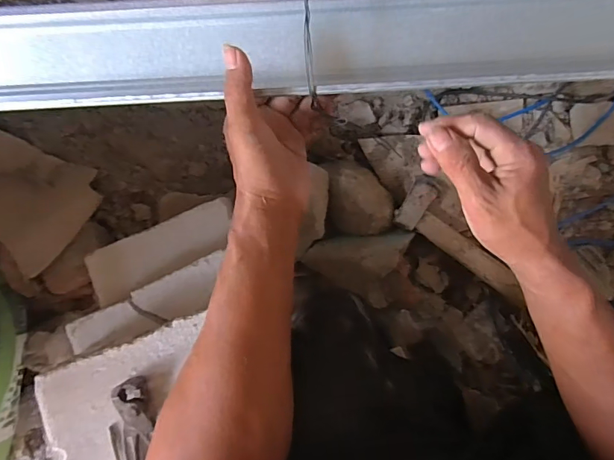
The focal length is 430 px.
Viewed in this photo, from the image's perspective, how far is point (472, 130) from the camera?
0.910 ft

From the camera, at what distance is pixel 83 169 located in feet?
2.252

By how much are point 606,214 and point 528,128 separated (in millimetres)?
182

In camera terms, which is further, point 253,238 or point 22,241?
point 22,241

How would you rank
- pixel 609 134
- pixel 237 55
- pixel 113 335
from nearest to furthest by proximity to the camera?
pixel 237 55 < pixel 113 335 < pixel 609 134

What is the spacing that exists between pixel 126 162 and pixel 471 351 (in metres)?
0.601

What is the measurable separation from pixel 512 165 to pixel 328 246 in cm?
41.9

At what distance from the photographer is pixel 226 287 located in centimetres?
31.3

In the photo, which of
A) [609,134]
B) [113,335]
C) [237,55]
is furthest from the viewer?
[609,134]

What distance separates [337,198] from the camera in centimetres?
65.7

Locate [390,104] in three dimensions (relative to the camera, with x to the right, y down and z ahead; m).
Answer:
(0.132, -0.198, 0.653)

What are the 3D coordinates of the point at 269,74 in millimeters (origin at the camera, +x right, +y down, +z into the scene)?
(-29, -127, 351)

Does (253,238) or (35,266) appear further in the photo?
(35,266)

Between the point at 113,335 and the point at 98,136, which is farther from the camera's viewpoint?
the point at 98,136

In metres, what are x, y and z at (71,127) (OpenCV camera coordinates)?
(-0.343, -0.155, 0.674)

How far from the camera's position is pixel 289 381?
31.2cm

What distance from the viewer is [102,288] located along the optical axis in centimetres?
61.0

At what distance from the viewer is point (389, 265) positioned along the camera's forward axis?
0.612 meters

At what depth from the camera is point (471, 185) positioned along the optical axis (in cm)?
27.3

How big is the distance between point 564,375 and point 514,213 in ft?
0.454

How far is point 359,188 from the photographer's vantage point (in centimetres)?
62.0

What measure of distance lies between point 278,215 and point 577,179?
557 millimetres

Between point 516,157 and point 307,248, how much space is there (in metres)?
0.431
